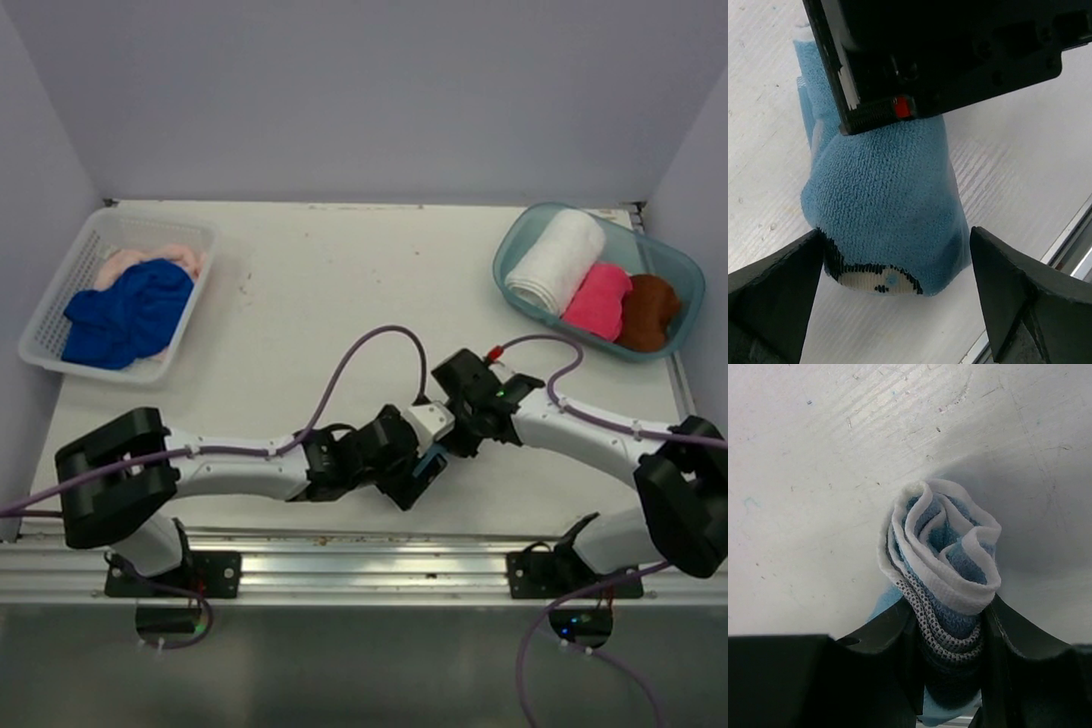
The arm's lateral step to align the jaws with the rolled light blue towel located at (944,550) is 0.3cm to the left.
